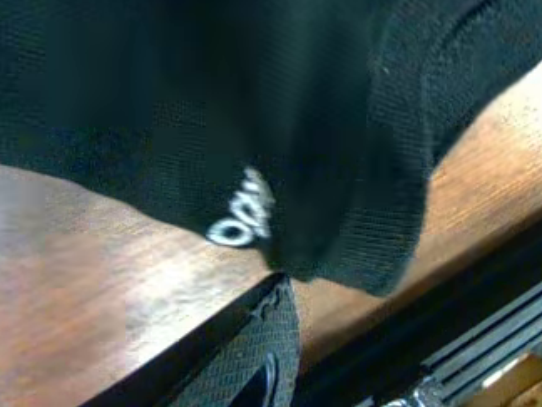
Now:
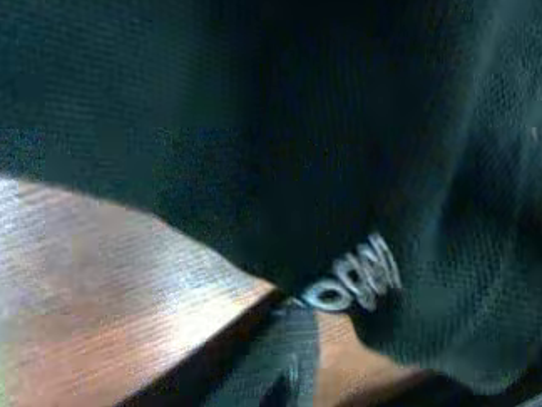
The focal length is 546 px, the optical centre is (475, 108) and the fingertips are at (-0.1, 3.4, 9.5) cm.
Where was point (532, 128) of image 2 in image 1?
[383, 68]
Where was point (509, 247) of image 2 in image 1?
[366, 164]
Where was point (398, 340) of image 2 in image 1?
[286, 254]
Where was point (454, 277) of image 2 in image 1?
[319, 194]
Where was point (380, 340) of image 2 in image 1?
[279, 261]
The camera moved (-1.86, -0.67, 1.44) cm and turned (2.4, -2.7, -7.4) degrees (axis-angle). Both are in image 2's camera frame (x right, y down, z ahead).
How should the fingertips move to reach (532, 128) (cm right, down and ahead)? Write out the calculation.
Same point in image 1: (383, 68)
Lens distortion: small
Corrected for the turn = (383, 68) rotated by (-2.4, 2.7, 7.4) degrees = (414, 81)
Disparity in x = 414 - 532 = -118 px
Pixels from centre = 414 - 475 = -61 px
Depth = (focal length * move right - pixels from centre * move ahead) / disparity = (546 * (-1.86) - (-61) * 1.44) / (-118) = (-1015.56 - (-87.84)) / (-118) = -927.72 / (-118) = 7.9 cm
Right of the camera = (x - centre x) * depth / focal length = (532 - 475) * 7.9 / 546 = 0.8 cm
Down from the camera = (y - centre y) * depth / focal length = (128 - 108) * 7.9 / 546 = 0.3 cm
From the fingertips = (right, down, depth) - fingertips = (0.8, 0.3, 7.9) - (-0.1, 3.4, 9.5) = (0.9, -3.1, -1.6) cm
Between the fingers? no
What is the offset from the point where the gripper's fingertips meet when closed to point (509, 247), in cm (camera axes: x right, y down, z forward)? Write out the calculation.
Same point in image 1: (366, 164)
Lens distortion: small
Corrected for the turn = (366, 164) rotated by (-2.4, 2.7, 7.4) degrees = (384, 174)
Disparity in x = 384 - 509 = -125 px
Pixels from centre = 384 - 475 = -91 px
Depth = (focal length * move right - pixels from centre * move ahead) / disparity = (546 * (-1.86) - (-91) * 1.44) / (-125) = (-1015.56 - (-131.04)) / (-125) = -884.52 / (-125) = 7.1 cm
Right of the camera = (x - centre x) * depth / focal length = (509 - 475) * 7.1 / 546 = 0.4 cm
Down from the camera = (y - centre y) * depth / focal length = (247 - 108) * 7.1 / 546 = 1.8 cm
From the fingertips = (right, down, depth) - fingertips = (0.4, 1.8, 7.1) - (-0.1, 3.4, 9.5) = (0.5, -1.6, -2.4) cm
Between the fingers? no
